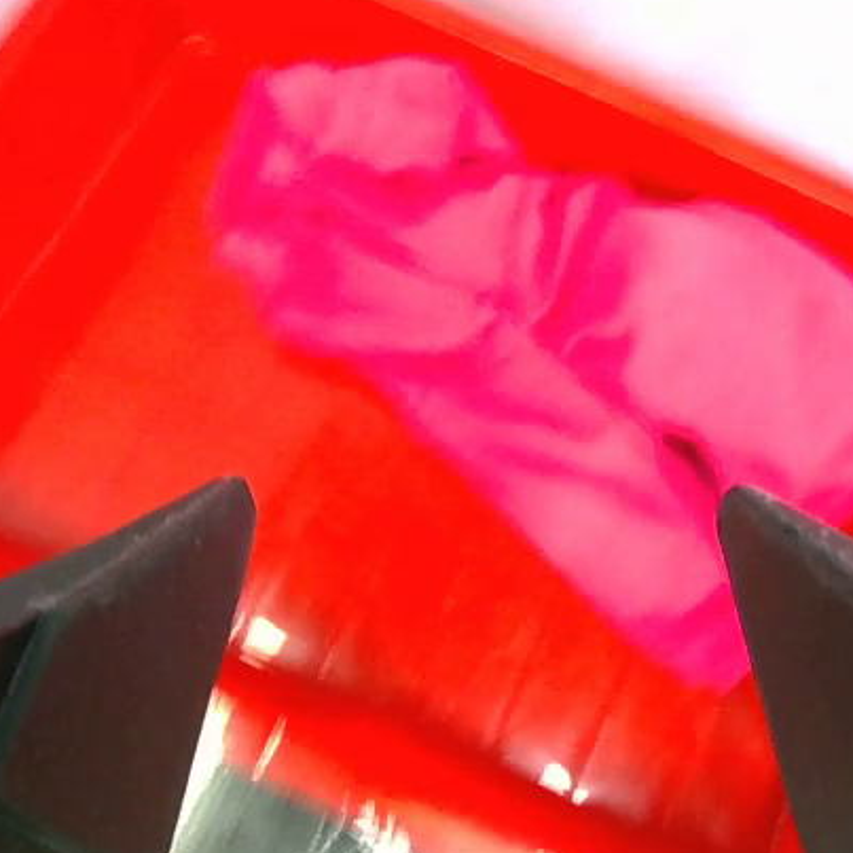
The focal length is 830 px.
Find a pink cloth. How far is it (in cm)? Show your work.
Pixel: (612, 358)
Opposite edges: (277, 70), (799, 507)
Size in pixels = √((799 - 277)² + (507 - 70)²) = 681 px
Real size ≈ 29.1 cm
Depth = focal length · real size / size in pixels = 830 · 29.1 / 681 = 35.5 cm
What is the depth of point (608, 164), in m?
0.365
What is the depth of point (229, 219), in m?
0.361
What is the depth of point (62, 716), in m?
0.086
